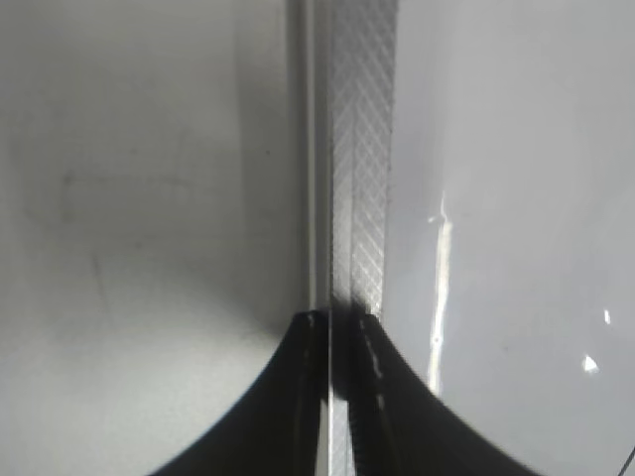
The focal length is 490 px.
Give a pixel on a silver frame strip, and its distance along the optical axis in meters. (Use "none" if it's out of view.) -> (x=362, y=149), 0.11 m
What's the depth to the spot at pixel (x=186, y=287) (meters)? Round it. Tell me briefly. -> Estimated at 0.11 m.
